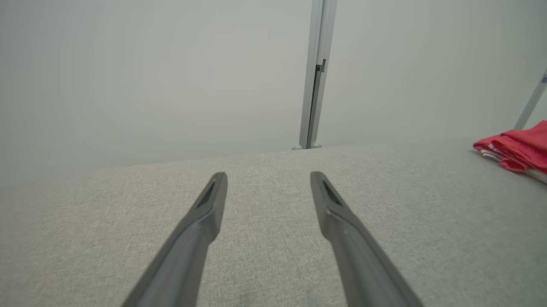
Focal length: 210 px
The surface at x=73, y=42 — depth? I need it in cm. 39.5
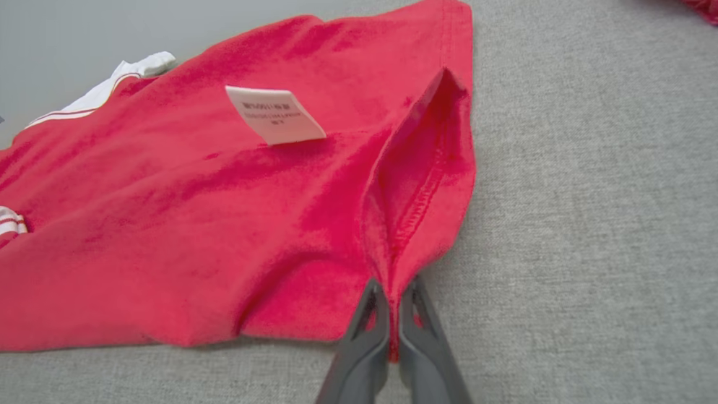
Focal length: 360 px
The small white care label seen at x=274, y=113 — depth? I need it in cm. 15.3
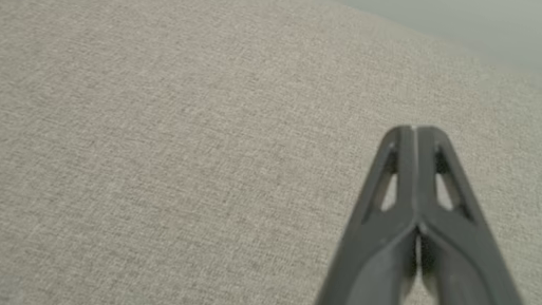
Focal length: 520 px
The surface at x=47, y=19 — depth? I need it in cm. 35.2
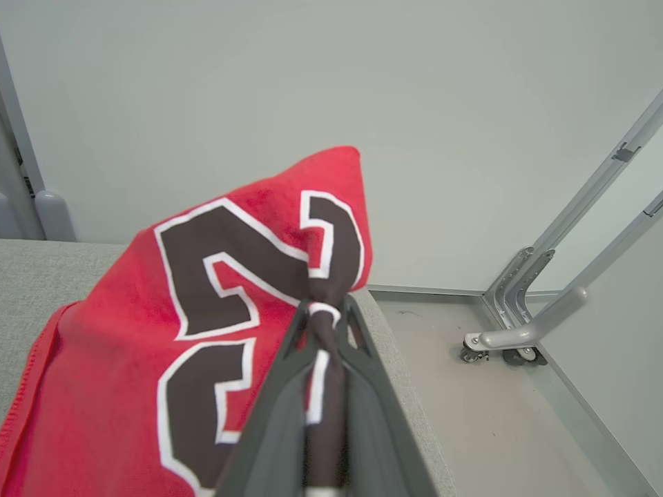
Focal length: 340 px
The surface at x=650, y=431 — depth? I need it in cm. 52.4
